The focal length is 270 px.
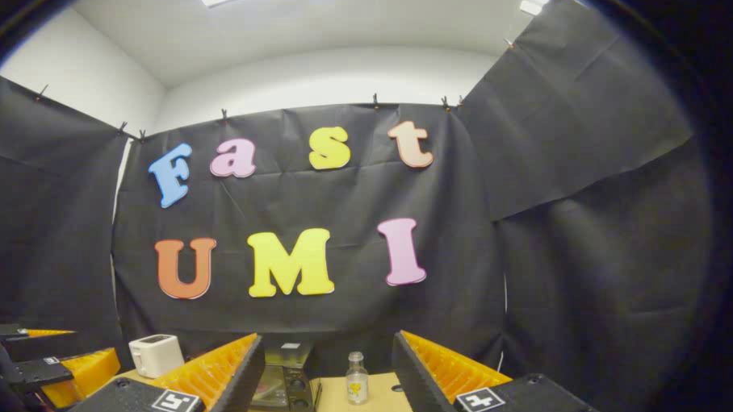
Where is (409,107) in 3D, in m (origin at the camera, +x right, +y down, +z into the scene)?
(0.270, -0.655, 1.391)

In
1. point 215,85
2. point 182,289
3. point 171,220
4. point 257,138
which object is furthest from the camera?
point 215,85

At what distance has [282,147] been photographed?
47.52 inches

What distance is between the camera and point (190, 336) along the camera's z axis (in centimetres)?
76.9

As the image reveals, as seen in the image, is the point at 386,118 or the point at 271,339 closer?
the point at 271,339

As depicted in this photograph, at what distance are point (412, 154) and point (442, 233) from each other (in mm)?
460

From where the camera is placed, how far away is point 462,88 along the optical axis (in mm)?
2081

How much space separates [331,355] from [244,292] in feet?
1.54

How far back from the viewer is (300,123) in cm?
127.7

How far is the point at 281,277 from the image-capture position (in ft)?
3.17

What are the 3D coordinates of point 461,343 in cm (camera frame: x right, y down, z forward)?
(44.2, 64.3, 90.6)

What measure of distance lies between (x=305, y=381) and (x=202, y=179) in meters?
1.10

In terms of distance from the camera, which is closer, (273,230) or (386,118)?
(273,230)

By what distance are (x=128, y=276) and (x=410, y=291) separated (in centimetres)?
130.5

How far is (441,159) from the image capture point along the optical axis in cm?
123.7

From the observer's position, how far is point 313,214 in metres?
1.11

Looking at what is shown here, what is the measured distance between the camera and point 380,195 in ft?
3.78

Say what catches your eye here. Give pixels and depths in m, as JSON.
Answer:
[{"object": "oven", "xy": [288, 380], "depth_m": 0.459}]
